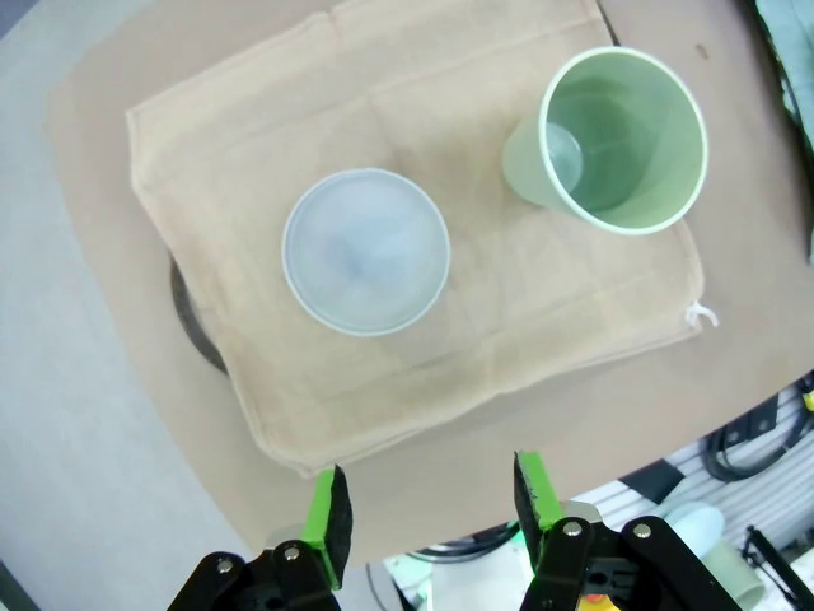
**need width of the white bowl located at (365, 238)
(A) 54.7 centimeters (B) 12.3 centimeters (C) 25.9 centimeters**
(B)

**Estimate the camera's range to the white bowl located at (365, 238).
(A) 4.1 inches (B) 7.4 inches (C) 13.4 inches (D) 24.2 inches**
(C)

